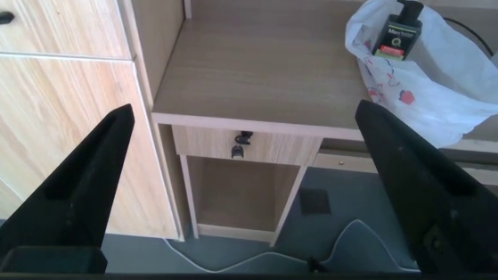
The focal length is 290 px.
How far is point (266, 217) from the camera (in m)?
1.01
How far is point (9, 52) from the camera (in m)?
0.45
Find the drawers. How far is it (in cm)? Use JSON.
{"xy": [29, 25], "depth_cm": 40.5}
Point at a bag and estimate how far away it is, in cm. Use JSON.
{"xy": [430, 93], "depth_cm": 40.7}
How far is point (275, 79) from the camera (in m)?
0.57
